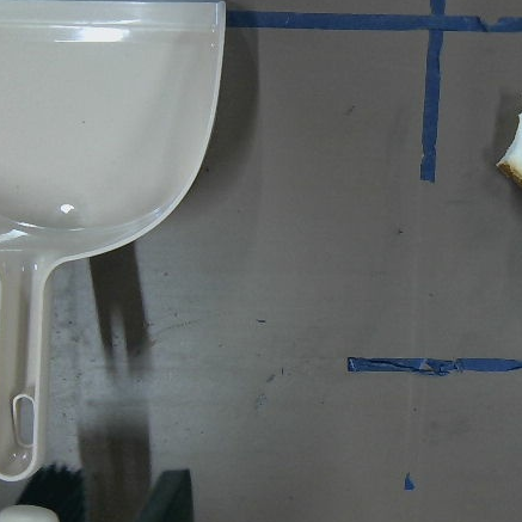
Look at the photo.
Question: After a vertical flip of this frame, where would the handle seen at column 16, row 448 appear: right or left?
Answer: Left

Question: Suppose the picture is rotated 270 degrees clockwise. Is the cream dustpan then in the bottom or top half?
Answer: Bottom

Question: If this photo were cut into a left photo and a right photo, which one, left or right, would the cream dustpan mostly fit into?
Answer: Left

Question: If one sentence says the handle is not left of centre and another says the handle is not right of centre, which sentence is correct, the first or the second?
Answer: The second

